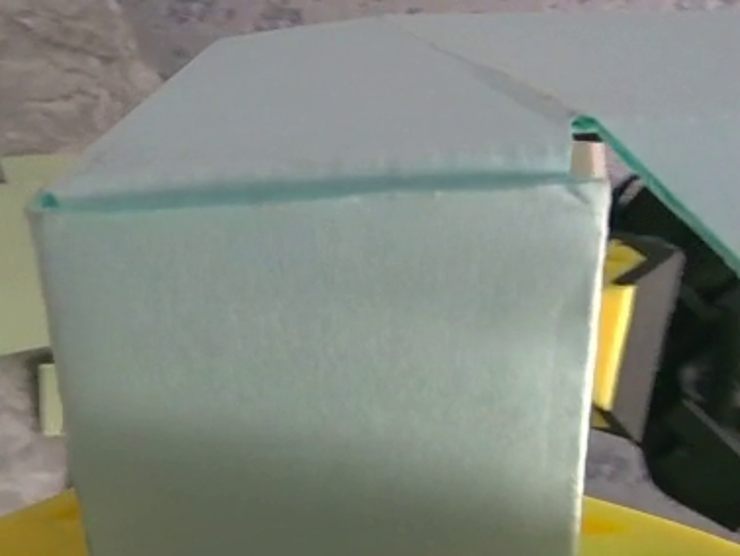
> What's the distance to the spot at [38, 439] from the camera position? Reply in plain English.
The spot at [38, 439] has a depth from the camera of 371 mm.
> What's the depth to the spot at [660, 278]? Reply in plain English.
The spot at [660, 278] lies at roughly 231 mm from the camera.
> The spot at [727, 294] is how far from the camera? Reply in plain English.
The distance from the camera to the spot at [727, 294] is 338 mm.
> Which one is less deep in the scene, the spot at [32, 380] or the spot at [216, 2]? Reply in plain English.
Between the spot at [32, 380] and the spot at [216, 2], the one closer to the camera is the spot at [32, 380].
> What is the depth value of the spot at [398, 398]? Reply in plain English.
In this image, the depth of the spot at [398, 398] is roughly 57 mm.
> Q: distance between the spot at [38, 439] and the spot at [660, 278]? Reply in plain English.
The estimated distance from the spot at [660, 278] to the spot at [38, 439] is 295 mm.
> Tell me how far into the scene the spot at [210, 130] sits, measured from the camera. Reply in plain English.
Measured from the camera, the spot at [210, 130] is 62 mm away.
